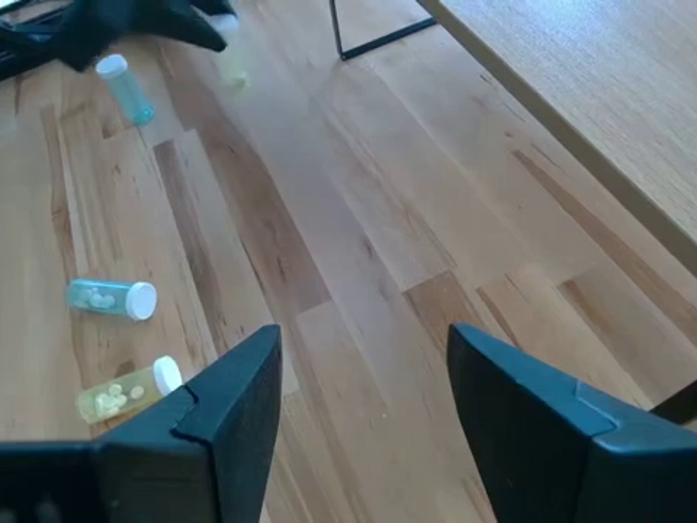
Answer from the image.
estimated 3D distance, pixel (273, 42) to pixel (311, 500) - 44.3cm
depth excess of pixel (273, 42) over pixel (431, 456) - 22.9cm
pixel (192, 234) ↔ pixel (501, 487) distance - 33.9cm
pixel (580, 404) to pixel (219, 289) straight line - 30.7cm
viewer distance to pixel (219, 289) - 34.7cm
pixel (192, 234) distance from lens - 37.8cm
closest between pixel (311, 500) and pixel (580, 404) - Pixel (580, 404)
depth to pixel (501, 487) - 8.2cm
